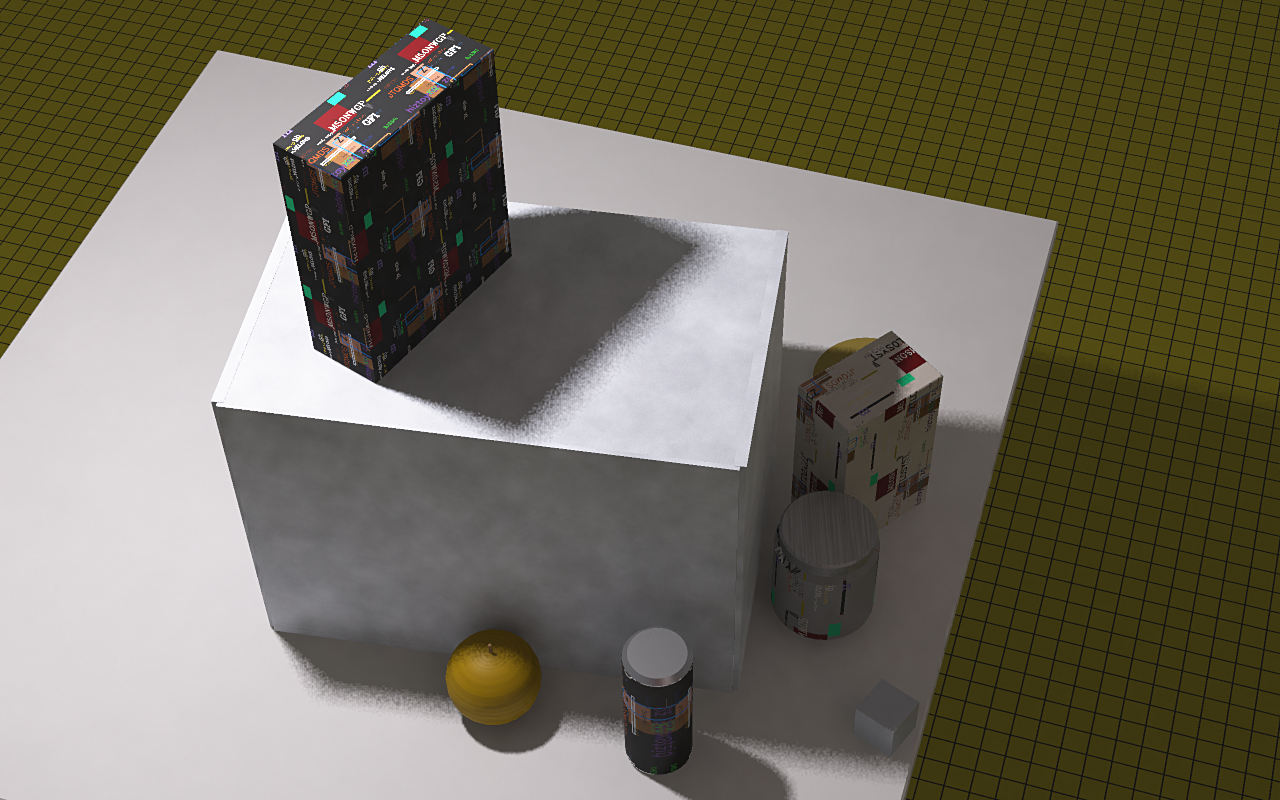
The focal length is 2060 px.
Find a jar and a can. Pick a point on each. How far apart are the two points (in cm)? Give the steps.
Jar: at (825, 565), depth ≈ 161.3 cm
Can: at (658, 700), depth ≈ 152.2 cm
Gap across the image ≈ 16.1 cm
Depth gap = 161.3 − 152.2 = 9.1 cm
Straight-line distance = √(gap across the image² + depth gap²) = √(16.1² + 9.1²) = 18.5 cm
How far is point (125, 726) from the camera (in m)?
1.644
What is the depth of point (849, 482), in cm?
167.2
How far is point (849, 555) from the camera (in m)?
1.618
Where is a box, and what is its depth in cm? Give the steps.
Pixel: (869, 428)
Edges: (854, 497), (876, 339)
Span in pixels = √((876 − 854)² + (497 − 339)²) = 160 px
Actual span ≈ 13.1 cm
Distance from the camera = focal length × actual span / span in pixels = 2060 × 13.1 / 160 = 168.7 cm
